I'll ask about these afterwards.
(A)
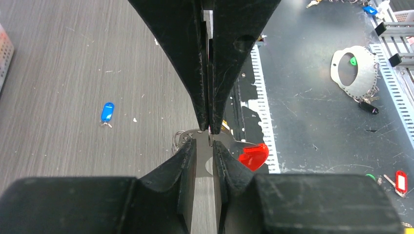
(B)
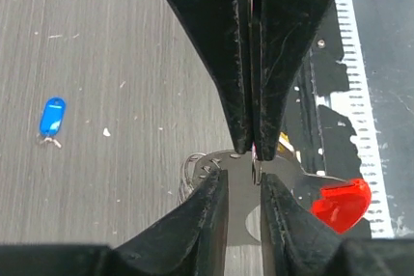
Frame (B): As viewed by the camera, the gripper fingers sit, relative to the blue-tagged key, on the right.
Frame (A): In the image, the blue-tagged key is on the left.
